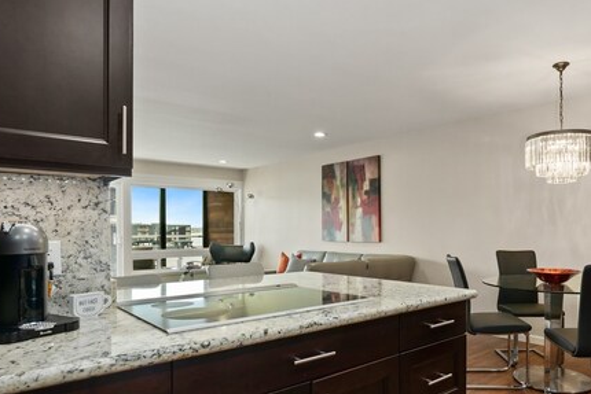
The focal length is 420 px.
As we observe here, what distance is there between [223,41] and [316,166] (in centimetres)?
420

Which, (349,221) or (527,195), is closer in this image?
(527,195)

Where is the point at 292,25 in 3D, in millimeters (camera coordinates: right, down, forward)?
(-5, -1072, 2748)

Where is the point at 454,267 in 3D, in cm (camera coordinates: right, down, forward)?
(133, 59, 334)

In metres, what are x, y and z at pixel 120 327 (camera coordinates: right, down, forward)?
(-0.52, 0.40, 1.33)

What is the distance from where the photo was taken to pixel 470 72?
332 cm

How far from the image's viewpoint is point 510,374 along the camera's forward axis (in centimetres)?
318

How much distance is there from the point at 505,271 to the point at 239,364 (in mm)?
3409

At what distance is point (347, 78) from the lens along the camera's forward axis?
3.63 metres

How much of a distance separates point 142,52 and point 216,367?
274 cm

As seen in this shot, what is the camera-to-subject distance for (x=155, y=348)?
3.53 ft

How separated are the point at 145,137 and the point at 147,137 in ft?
0.11

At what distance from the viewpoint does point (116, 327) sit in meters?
1.33

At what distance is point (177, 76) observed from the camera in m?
3.74

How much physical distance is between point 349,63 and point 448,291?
2093 mm

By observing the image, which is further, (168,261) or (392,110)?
(168,261)

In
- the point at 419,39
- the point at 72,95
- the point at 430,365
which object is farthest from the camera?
the point at 419,39

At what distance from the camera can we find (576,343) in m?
2.36

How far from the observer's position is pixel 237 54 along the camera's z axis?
324 cm

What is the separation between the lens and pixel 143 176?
8.03m

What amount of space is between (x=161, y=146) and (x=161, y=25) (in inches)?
158

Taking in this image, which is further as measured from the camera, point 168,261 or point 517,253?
point 168,261

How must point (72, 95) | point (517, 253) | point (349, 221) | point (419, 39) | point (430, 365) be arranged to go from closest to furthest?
point (72, 95) → point (430, 365) → point (419, 39) → point (517, 253) → point (349, 221)
